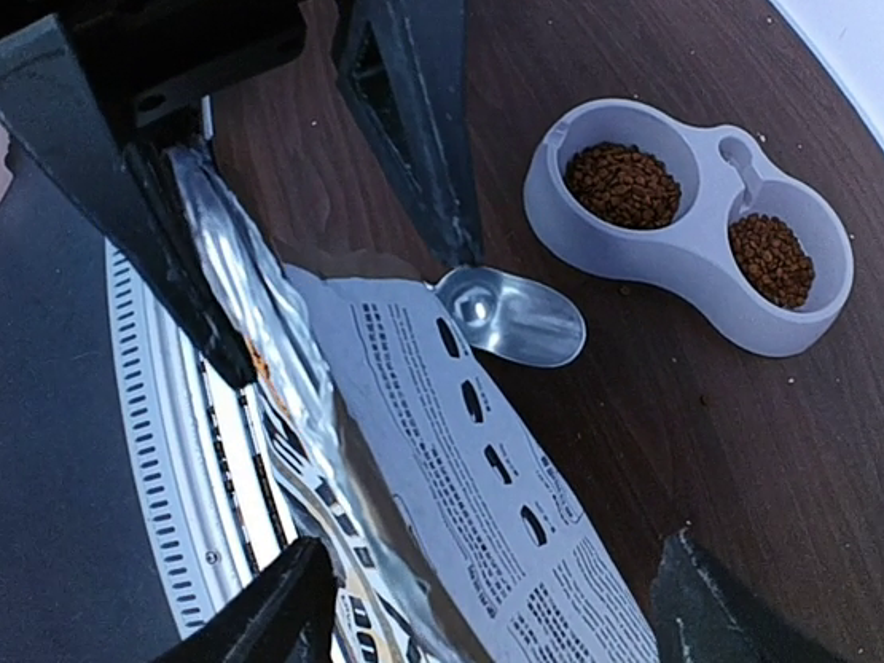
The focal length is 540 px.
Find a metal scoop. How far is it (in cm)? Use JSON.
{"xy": [512, 316], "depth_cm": 37.3}
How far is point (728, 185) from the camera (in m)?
0.415
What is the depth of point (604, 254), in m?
0.413
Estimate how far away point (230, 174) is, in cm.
46.2
